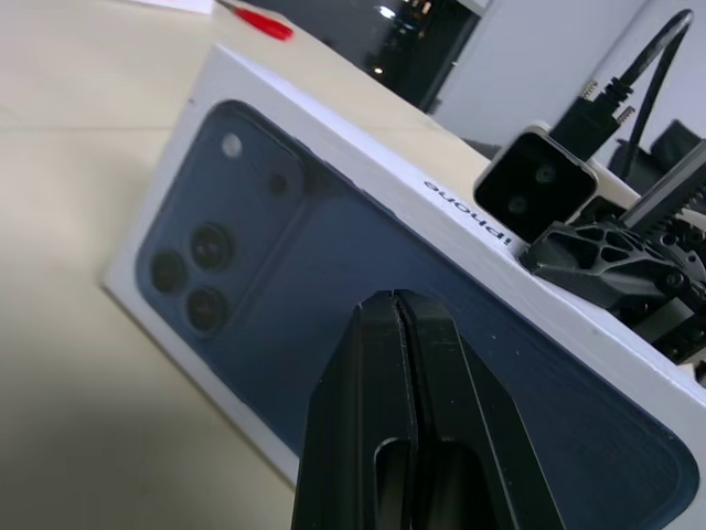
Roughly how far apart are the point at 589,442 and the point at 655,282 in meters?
0.063

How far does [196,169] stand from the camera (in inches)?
5.37

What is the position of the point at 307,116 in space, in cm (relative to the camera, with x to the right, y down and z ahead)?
(-1.4, -4.3, 12.1)

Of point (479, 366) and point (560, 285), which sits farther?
point (560, 285)

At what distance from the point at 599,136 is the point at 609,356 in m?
0.116

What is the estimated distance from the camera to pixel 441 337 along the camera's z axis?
7.4 centimetres

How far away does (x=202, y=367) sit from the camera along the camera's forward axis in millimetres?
148

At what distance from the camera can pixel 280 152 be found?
0.410 feet

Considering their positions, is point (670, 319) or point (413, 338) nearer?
point (413, 338)

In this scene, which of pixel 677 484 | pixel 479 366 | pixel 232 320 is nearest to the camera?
pixel 479 366

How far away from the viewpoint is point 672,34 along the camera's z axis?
0.174m

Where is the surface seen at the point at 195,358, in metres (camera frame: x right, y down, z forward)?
(-0.056, 0.031, 0.149)

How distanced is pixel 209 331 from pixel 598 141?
17.0 cm

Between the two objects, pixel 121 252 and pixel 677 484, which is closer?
pixel 677 484

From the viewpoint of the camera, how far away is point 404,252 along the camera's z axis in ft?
0.372

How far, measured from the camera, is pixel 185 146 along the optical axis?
0.450 feet

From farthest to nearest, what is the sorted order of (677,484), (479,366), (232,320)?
(232,320) > (677,484) > (479,366)

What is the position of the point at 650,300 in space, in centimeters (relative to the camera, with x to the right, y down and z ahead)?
(9.4, 1.1, 13.8)

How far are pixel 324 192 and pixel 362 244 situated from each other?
18 millimetres

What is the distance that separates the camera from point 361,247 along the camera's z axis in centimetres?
11.8

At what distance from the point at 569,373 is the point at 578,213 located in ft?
0.343

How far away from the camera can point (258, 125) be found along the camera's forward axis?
12.7cm

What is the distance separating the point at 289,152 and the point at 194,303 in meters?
0.058
